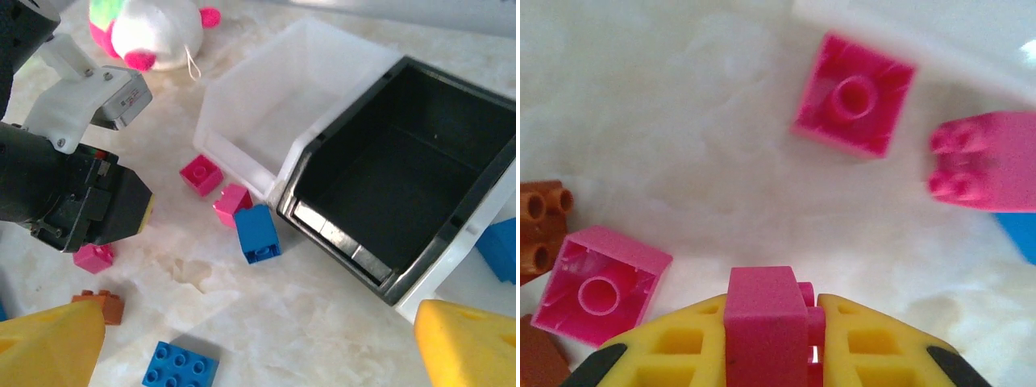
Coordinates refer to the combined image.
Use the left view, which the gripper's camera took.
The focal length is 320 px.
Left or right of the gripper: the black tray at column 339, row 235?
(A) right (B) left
(A) right
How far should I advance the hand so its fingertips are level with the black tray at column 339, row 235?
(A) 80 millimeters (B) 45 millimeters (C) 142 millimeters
(C) 142 millimeters
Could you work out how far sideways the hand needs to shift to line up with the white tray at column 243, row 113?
Left by 16 millimeters.
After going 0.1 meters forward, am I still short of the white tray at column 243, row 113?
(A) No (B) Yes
(B) Yes
